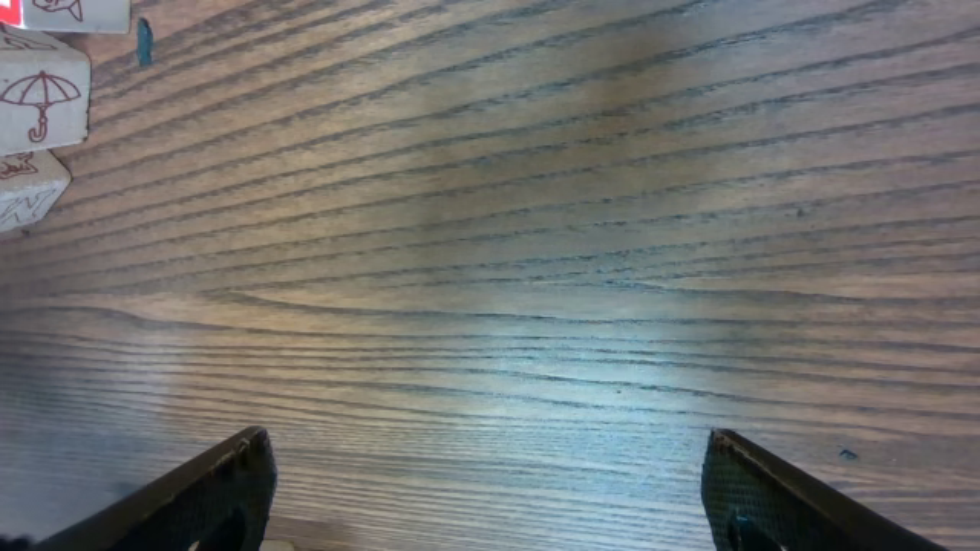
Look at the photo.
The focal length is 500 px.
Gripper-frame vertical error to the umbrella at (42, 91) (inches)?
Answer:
2.4 inches up
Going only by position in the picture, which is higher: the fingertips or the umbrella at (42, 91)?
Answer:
the umbrella at (42, 91)
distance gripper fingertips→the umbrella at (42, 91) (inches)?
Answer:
6.4 inches
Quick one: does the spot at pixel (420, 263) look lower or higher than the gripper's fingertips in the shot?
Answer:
higher
